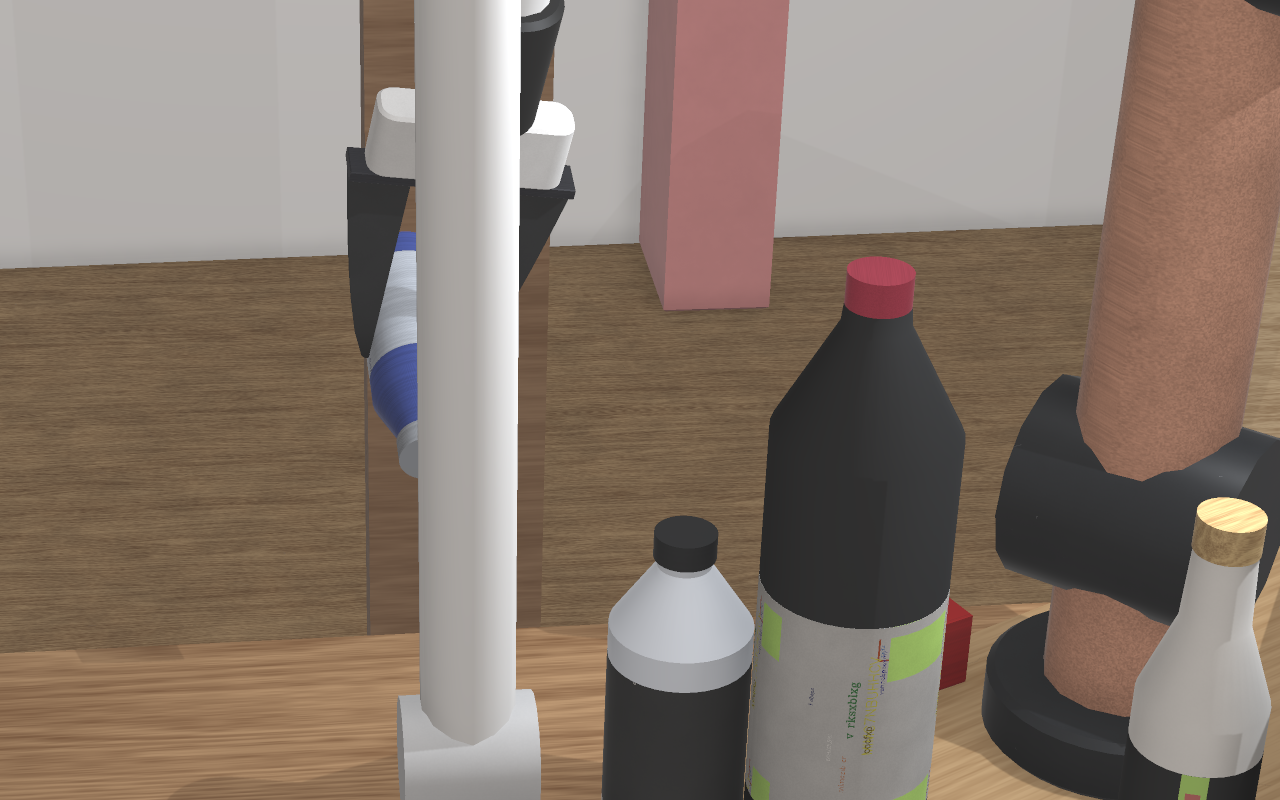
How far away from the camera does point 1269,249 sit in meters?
1.26

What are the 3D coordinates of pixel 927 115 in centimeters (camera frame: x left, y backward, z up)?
(-43.5, -405.5, 43.1)

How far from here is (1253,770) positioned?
1.18 m

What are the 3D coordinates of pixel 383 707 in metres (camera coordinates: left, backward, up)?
(0.134, -1.401, -0.161)

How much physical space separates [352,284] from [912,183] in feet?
9.33

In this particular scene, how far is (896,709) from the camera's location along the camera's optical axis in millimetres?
1222

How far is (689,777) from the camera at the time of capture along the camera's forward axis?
1.27 meters

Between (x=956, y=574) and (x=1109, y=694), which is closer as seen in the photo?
(x=1109, y=694)

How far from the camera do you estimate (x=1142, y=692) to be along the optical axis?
1.18 meters

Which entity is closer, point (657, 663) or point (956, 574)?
point (657, 663)

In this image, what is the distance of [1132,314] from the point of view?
4.152 ft

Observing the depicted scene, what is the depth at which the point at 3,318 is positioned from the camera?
148.16 inches

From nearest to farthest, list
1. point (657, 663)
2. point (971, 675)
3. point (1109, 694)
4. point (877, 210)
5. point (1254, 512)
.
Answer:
point (1254, 512)
point (657, 663)
point (1109, 694)
point (971, 675)
point (877, 210)

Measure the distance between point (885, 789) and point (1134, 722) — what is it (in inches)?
4.86

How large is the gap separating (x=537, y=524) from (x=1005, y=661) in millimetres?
1399

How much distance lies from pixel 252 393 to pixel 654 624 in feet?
7.91

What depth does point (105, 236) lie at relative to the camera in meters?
3.91

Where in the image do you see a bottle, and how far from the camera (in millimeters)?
(678,676), 1243 millimeters
